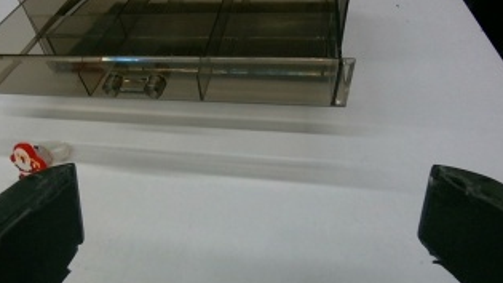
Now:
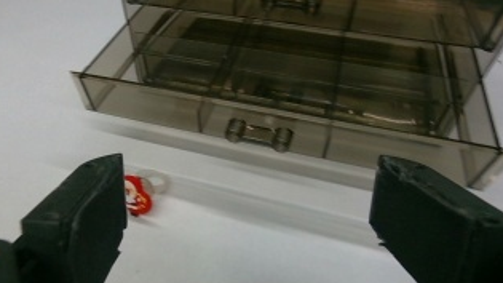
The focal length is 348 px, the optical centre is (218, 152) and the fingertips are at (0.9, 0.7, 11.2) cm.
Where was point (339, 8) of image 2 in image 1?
out of view
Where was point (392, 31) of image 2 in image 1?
out of view
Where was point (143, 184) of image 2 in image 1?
[38, 150]
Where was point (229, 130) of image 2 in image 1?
[105, 84]
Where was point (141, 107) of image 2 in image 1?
[34, 82]
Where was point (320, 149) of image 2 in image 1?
[196, 93]
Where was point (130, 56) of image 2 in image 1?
[32, 40]
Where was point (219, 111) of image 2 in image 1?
[104, 74]
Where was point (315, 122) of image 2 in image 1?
[186, 64]
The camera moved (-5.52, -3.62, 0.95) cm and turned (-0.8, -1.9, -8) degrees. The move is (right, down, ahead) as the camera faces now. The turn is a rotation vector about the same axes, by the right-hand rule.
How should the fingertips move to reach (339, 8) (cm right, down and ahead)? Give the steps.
Match in image 1: out of view, so can't triangulate
Estimated depth ≈ 20.0 cm
Right of the camera = (x - centre x) · depth / focal length = (339 - 218) · 20.0 / 348 = 7.0 cm
Down from the camera = (y - centre y) · depth / focal length = (8 - 152) · 20.0 / 348 = -8.3 cm
Offset = (right, down, depth) - fingertips = (7.0, -8.3, 20.0) - (0.9, 0.7, 11.2) = (6.1, -9.0, 8.8) cm
Between the fingers? no
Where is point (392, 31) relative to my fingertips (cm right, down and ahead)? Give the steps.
Match in image 1: out of view, so can't triangulate
Estimated depth ≈ 20.0 cm
Right of the camera ≈ 10.1 cm
Down from the camera ≈ -7.1 cm
Offset = (right, down, depth) - fingertips = (10.1, -7.1, 20.0) - (0.9, 0.7, 11.2) = (9.2, -7.8, 8.8) cm
Between the fingers? no
